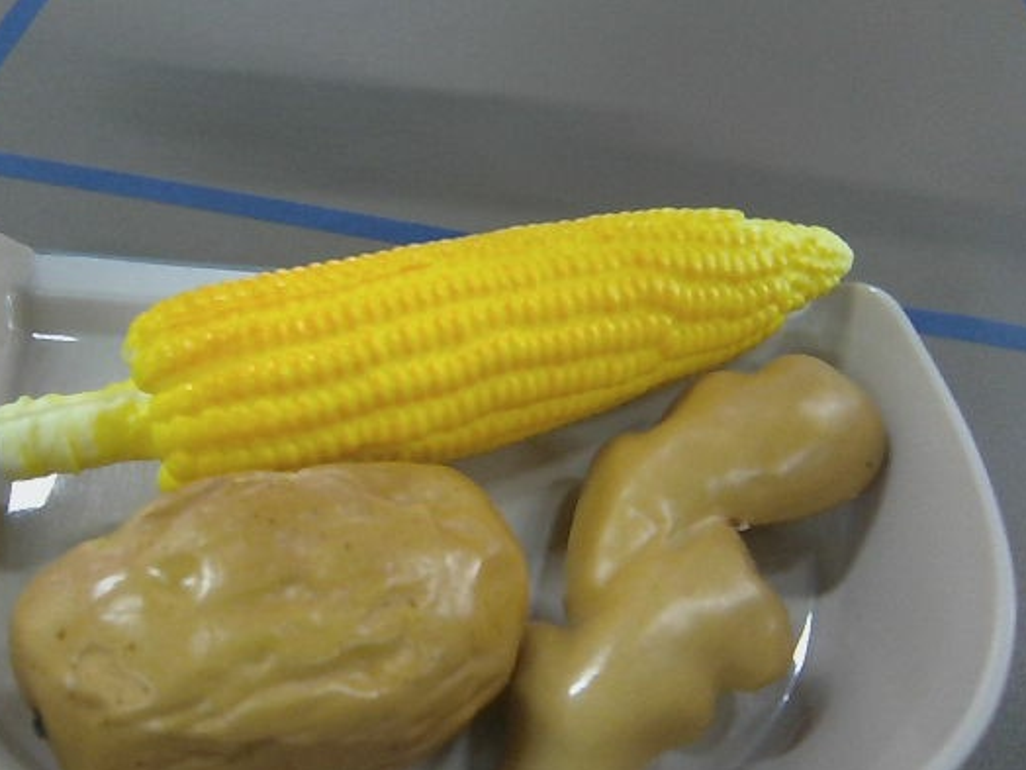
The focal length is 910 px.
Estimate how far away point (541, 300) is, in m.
0.19
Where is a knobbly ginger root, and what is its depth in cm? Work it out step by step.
Pixel: (674, 625)
Opposite edges: (567, 574), (784, 674)
Span in pixels = √((784 − 567)² + (674 − 574)²) = 239 px
Real span ≈ 4.7 cm
Distance = focal length × real span ÷ span in pixels = 910 × 4.7 ÷ 239 = 17.9 cm
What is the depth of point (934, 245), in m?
0.29
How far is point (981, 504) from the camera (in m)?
0.18
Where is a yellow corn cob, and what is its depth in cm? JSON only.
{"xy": [453, 347], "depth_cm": 18.5}
